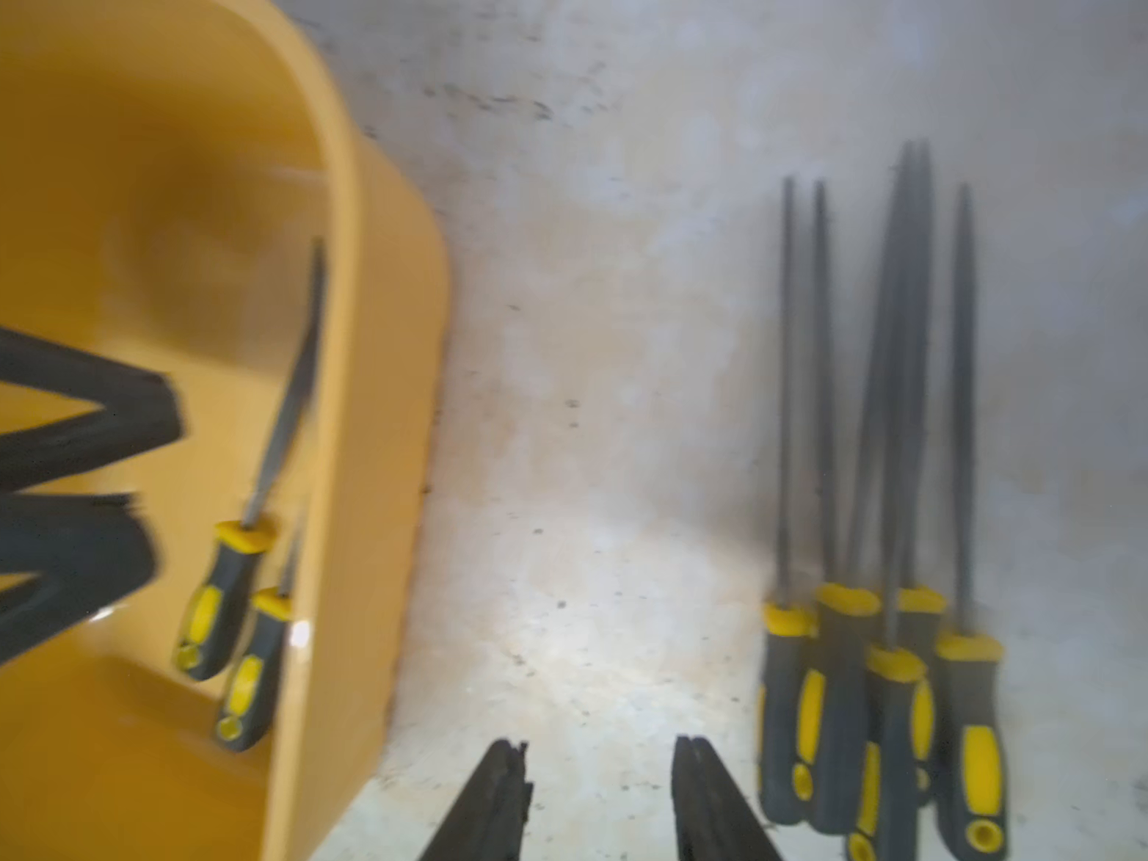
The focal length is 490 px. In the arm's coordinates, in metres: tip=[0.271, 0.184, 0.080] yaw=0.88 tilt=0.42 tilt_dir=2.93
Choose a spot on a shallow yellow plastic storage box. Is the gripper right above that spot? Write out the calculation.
Shallow yellow plastic storage box: at (139, 154)
Where the gripper would land: (649, 600)
Offset right in the image ≈ -0.174 m
Offset up in the image ≈ 0.139 m
Image right, in the arm's axes = (cos(yaw), sin(yaw)) = (cos(0.88), sin(0.88)) = (0.637, 0.771)
Image up, in the arm's axes = (-sin(yaw), cos(yaw)) = (-0.771, 0.637)
Move = offset right × image right + offset up × image up = -0.174 × (0.637, 0.771) + 0.139 × (-0.771, 0.637) = (-0.218, -0.046) m
Goal = tip + move = (0.271, 0.184) + (-0.218, -0.046) = (0.053, 0.138) m
Length of the move = √((-0.218)² + (-0.046)²) = 0.223 m
Lined up (within 0.02 m)? 0.223 ≥ 0.02, so no
